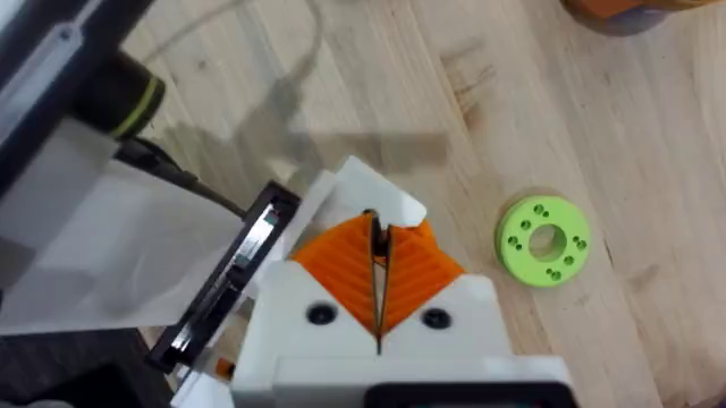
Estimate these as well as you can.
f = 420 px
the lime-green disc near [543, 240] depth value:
41.4 cm
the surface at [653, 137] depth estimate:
41.5 cm
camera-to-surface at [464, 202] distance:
40.4 cm
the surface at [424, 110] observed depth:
38.9 cm
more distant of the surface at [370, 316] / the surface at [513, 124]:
the surface at [513, 124]
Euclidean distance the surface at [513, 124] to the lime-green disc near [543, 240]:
12.0 cm
